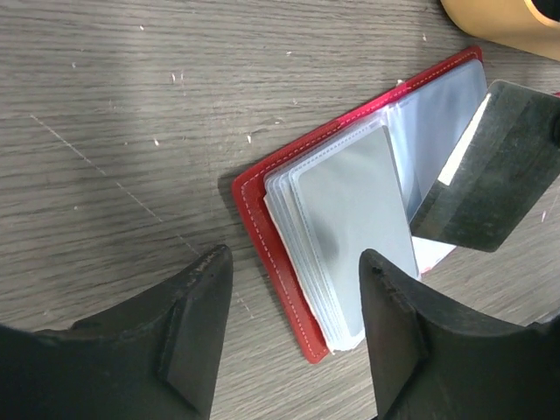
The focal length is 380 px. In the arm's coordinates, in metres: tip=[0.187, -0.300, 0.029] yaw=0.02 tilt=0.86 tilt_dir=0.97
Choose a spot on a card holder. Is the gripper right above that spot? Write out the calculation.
Card holder: at (249, 188)
Going straight down, the gripper lands at: (287, 254)
Offset right in the picture ≈ -0.014 m
Offset up in the picture ≈ 0.028 m
Picture right, in the arm's axes = (cos(yaw), sin(yaw)) = (cos(0.02), sin(0.02)) = (1.000, 0.020)
Picture up, in the arm's axes = (-sin(yaw), cos(yaw)) = (-0.020, 1.000)
Move = offset right · picture right + offset up · picture up = -0.014 · (1.000, 0.020) + 0.028 · (-0.020, 1.000) = (-0.015, 0.028) m
New position = tip + move = (0.187, -0.300) + (-0.015, 0.028) = (0.172, -0.272) m
Distance to move = √((-0.015)² + 0.028²) = 0.032 m
Lined up (within 0.02 m)? 0.032 ≥ 0.02, so no
